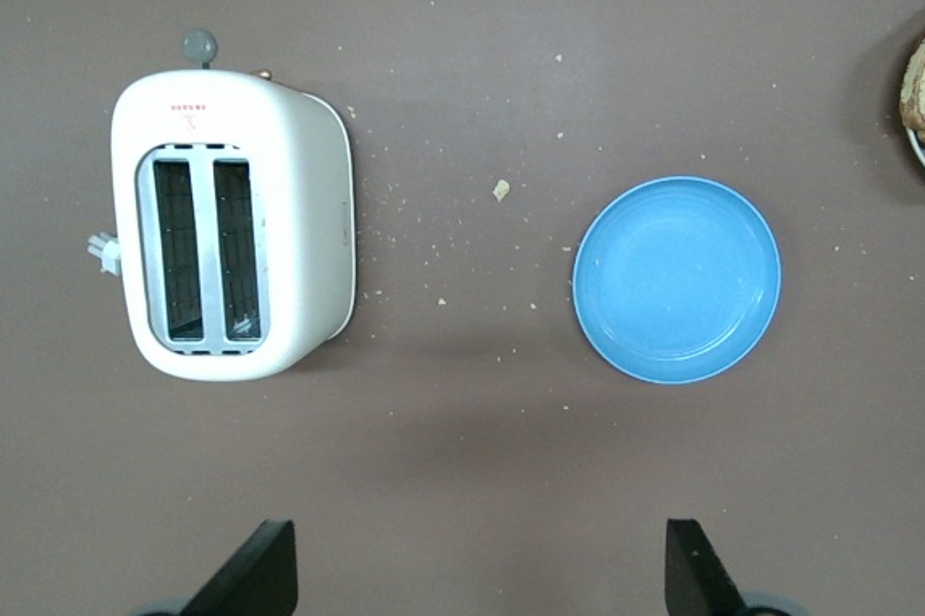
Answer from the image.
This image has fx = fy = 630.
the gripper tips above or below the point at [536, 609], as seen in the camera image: above
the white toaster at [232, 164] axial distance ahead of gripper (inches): 11.7
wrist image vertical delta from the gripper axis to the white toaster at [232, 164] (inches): 5.2 up
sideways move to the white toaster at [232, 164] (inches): 7.9 to the left
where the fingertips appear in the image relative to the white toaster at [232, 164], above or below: below
